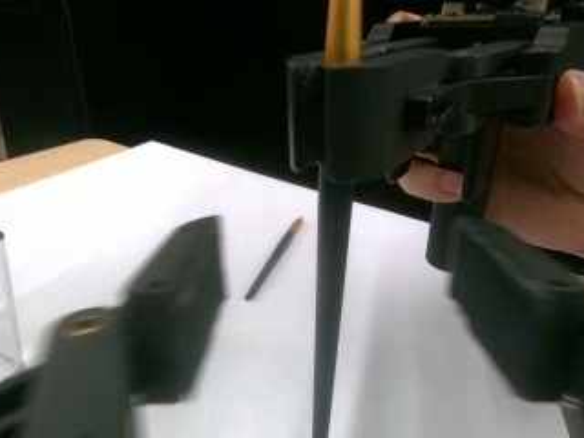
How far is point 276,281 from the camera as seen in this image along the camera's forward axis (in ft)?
1.089

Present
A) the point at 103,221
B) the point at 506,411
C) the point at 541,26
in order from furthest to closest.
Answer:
1. the point at 103,221
2. the point at 506,411
3. the point at 541,26

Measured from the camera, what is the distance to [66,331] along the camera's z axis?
6.8 centimetres

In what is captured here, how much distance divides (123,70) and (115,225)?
3.040ft

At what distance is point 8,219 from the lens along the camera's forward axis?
342 mm

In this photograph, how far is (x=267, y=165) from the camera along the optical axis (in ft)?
3.315

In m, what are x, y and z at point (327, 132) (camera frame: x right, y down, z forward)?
(0.007, -0.017, 0.077)

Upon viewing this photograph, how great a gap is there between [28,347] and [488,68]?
27.0 centimetres

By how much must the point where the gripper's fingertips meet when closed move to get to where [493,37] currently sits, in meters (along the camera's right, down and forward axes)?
(0.062, -0.074, 0.030)

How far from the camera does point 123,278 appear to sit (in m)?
0.302

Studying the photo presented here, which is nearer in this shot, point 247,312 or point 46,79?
point 247,312

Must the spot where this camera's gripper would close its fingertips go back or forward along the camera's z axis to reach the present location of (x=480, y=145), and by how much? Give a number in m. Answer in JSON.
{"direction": "forward", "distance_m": 0.023}

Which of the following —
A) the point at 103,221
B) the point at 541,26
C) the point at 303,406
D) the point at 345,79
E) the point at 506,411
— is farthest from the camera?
the point at 103,221

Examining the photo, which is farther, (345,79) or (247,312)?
(247,312)

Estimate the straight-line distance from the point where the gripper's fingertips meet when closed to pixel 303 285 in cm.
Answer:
22.7

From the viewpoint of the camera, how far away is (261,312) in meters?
0.296

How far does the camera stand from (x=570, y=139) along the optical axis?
0.163 metres

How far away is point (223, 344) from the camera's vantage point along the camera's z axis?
263 mm

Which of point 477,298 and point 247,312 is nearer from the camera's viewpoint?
point 477,298

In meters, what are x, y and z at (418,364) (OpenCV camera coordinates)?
(0.090, 0.103, 0.278)

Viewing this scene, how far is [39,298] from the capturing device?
26.9 cm

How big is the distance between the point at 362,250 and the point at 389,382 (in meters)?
0.163

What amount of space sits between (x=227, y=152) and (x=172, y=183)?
609 mm

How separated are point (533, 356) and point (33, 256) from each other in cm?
34.0

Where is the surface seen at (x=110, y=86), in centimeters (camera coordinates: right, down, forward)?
(-53.4, -38.9, 117.2)

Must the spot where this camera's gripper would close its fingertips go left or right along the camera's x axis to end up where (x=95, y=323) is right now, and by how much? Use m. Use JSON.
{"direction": "left", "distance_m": 0.047}
